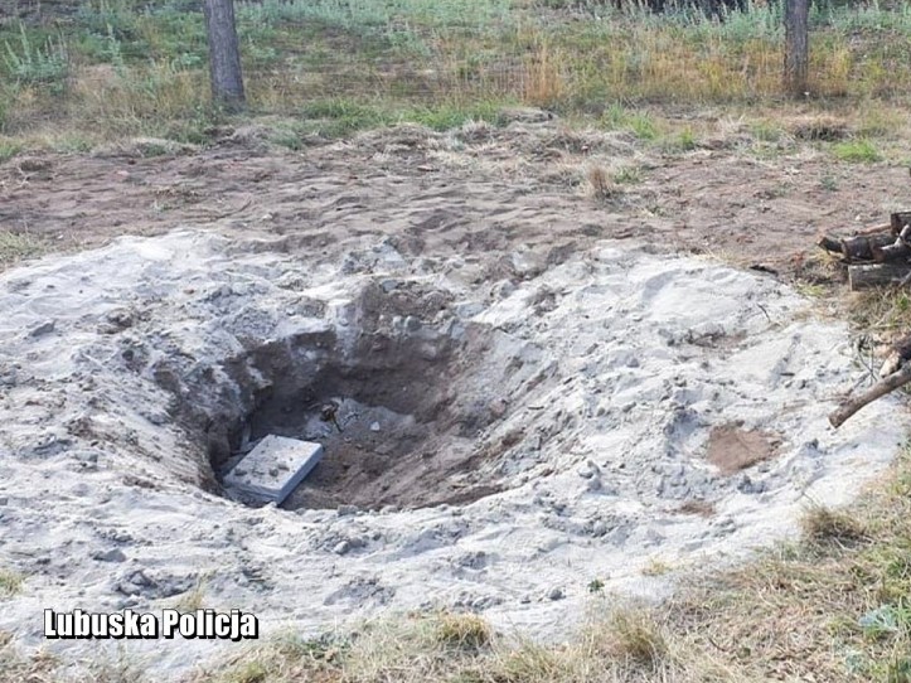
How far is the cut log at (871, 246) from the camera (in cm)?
602.0
